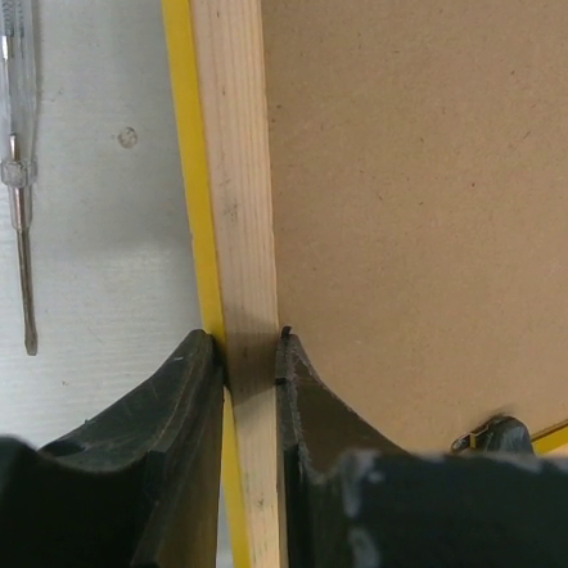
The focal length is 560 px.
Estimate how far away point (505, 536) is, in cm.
3.0
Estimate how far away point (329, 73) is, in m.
0.133
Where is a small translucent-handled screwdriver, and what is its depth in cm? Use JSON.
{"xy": [10, 86], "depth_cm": 16.7}
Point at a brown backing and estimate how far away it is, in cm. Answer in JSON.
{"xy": [544, 120], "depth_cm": 16.7}
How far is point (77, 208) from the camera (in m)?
0.189
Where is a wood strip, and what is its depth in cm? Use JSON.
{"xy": [226, 10], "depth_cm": 10.7}
